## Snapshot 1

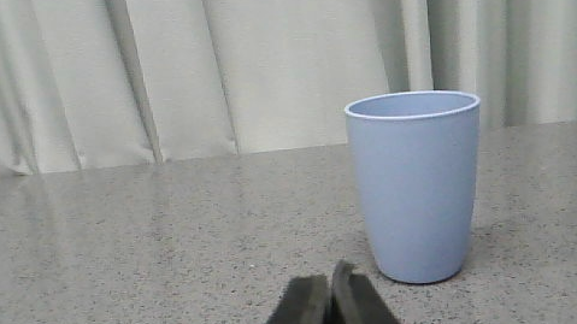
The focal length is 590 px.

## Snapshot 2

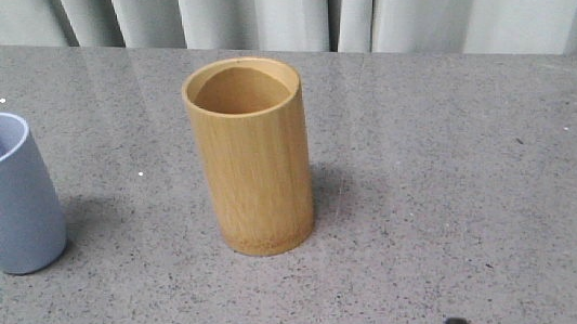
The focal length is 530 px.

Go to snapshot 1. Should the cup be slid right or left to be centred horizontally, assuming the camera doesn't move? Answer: left
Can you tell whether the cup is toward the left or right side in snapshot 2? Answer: left
